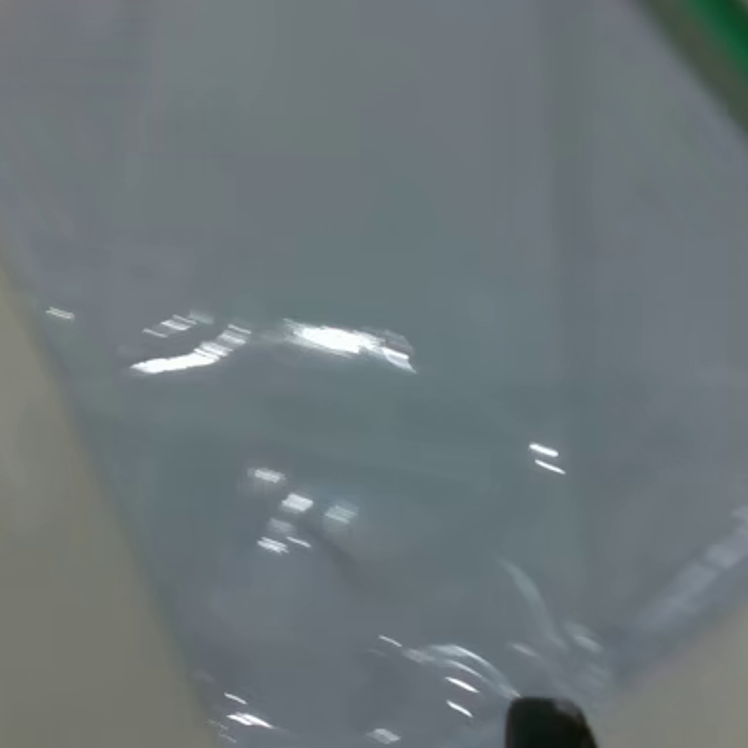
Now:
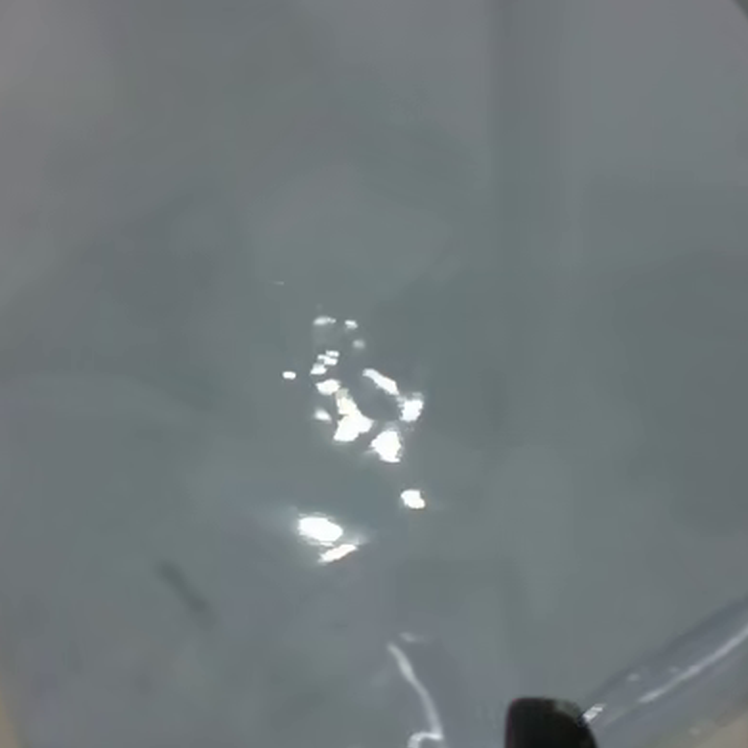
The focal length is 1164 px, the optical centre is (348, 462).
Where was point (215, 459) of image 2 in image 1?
[328, 442]
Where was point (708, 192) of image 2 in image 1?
[707, 245]
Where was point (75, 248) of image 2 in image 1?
[202, 285]
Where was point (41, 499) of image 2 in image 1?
[172, 481]
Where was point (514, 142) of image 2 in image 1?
[566, 210]
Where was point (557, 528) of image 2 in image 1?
[604, 477]
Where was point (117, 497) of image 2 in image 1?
[243, 475]
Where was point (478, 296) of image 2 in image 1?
[540, 317]
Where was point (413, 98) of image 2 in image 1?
[487, 178]
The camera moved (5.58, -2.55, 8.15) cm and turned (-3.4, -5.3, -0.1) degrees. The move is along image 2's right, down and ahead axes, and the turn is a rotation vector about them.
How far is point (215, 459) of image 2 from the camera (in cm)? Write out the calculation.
Match in image 1: (328, 442)
Lens distortion: small
Without the rotation = (328, 442) rotated by (3.4, 5.3, 0.1) degrees = (436, 373)
Parallax in x = 436 - 215 = 221 px
Pixels from centre = 436 - 348 = 88 px
Depth = (focal length * move right - pixels from centre * move ahead) / parallax = (1164 * 5.58 - 88 * 8.15) / 221 = (6495.12 - 717.2) / 221 = 5777.92 / 221 = 26.1 cm
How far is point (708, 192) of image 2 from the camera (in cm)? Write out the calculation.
Match in image 1: (707, 245)
Lens distortion: small
Without the rotation = (707, 245) rotated by (3.4, 5.3, 0.1) degrees = (835, 165)
Parallax in x = 835 - 708 = 127 px
Pixels from centre = 835 - 348 = 487 px
Depth = (focal length * move right - pixels from centre * move ahead) / parallax = (1164 * 5.58 - 487 * 8.15) / 127 = (6495.12 - 3969.05) / 127 = 2526.07 / 127 = 19.9 cm
